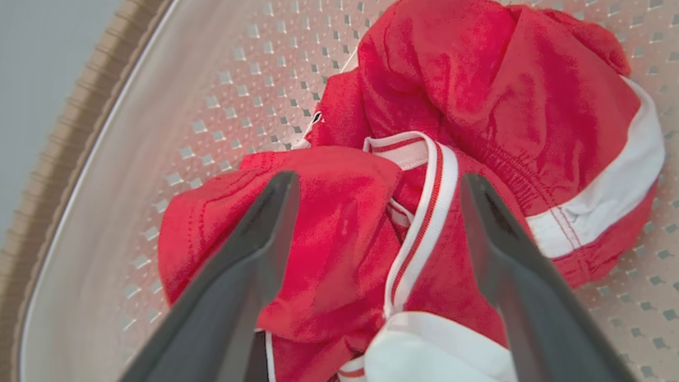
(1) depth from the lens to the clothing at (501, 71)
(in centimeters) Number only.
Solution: 19.1
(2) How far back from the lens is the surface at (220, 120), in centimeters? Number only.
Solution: 17.8
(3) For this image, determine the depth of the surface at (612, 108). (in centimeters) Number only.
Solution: 18.5
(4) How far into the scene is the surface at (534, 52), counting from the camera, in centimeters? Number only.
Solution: 19.0
